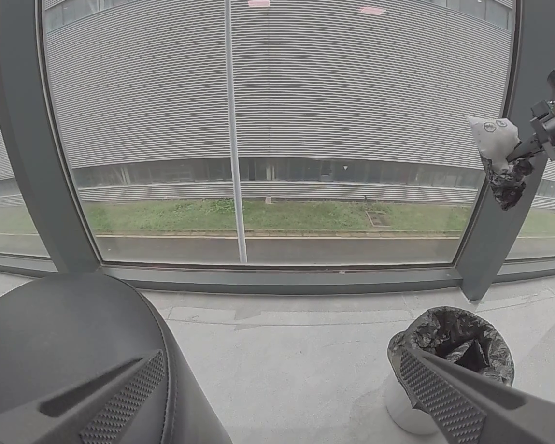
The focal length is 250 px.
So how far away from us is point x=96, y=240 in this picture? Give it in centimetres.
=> 81.7 centimetres
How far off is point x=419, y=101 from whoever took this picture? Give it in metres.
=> 0.594 metres
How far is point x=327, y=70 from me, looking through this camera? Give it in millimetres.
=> 571 millimetres
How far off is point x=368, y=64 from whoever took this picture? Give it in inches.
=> 21.9 inches
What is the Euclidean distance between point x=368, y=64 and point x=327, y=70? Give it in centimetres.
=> 10.9 centimetres
